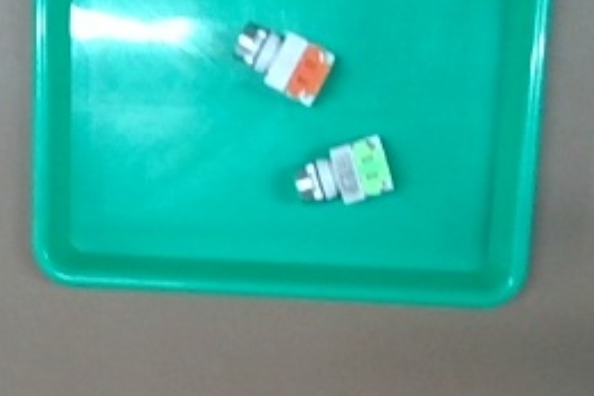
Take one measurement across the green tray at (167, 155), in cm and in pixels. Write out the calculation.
Actual size ≈ 33.7 cm
Edges: (34, 104), (539, 113)
Size in the image = sqrt((539 - 34)^2 + (113 - 104)^2) = 505 px
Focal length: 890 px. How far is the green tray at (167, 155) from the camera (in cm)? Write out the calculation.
Depth = focal length * actual size / size in the image = 890 * 33.7 / 505 = 59.4 cm
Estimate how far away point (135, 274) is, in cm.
62.0
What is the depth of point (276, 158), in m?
0.617
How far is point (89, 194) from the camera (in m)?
0.631
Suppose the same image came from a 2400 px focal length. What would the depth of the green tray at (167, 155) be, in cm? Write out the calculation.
Depth = focal length * actual size / size in the image = 2400 * 33.7 / 505 = 160.2 cm
